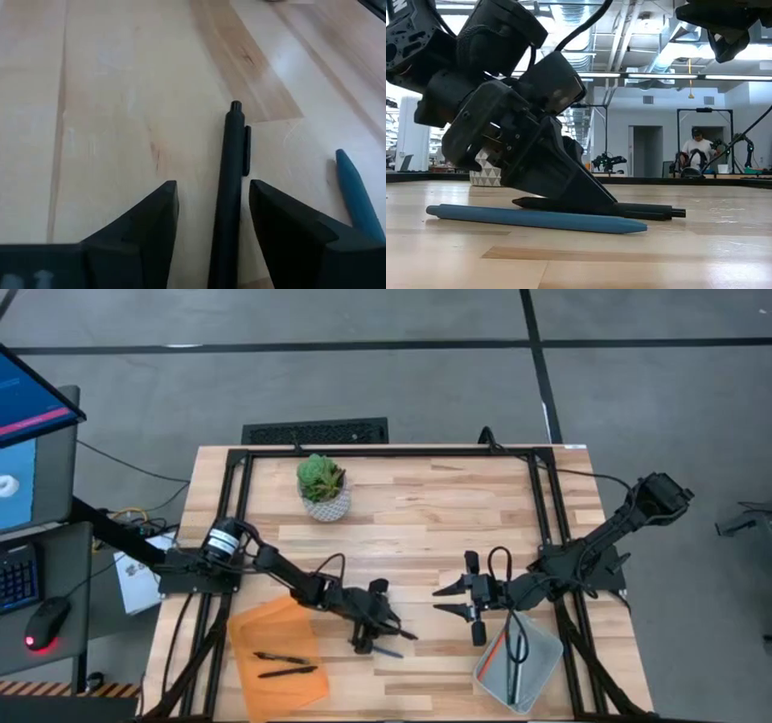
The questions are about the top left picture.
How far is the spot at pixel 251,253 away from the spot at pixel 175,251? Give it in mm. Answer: 30 mm.
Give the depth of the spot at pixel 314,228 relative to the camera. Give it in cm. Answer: 6.5 cm.
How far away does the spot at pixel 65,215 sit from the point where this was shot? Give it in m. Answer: 0.078 m.
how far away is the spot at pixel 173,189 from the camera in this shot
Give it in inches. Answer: 3.8 in.
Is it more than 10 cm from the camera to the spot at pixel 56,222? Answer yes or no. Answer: No.
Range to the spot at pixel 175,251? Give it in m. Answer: 0.090 m.
